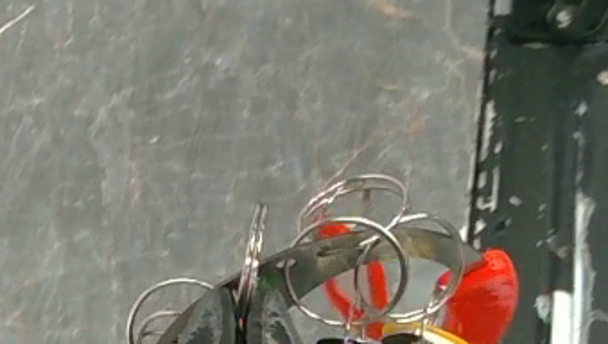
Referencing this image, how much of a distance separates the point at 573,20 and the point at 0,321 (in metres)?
0.440

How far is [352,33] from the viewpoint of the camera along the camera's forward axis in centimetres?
58.6

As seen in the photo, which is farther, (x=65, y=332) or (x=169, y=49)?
(x=169, y=49)

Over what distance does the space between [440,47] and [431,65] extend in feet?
0.055

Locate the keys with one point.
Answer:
[415, 328]

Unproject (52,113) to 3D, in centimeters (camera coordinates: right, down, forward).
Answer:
(-19.2, -4.4, 58.3)

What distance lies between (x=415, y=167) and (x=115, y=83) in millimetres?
238

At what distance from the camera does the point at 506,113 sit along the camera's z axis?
0.533 meters

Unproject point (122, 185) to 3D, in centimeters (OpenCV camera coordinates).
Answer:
(-12.9, 1.0, 54.2)

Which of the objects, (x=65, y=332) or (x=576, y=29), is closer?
(x=65, y=332)

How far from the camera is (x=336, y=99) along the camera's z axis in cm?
55.7

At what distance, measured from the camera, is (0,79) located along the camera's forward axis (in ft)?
1.991

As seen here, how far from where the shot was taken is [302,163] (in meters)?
0.533

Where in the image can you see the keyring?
[253, 244]

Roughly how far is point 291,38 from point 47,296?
25.9 cm

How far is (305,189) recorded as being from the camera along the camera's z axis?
0.523 meters

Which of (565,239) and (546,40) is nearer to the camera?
(565,239)

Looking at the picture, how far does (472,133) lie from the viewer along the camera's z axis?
52.9 centimetres

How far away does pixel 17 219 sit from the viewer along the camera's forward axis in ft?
1.765
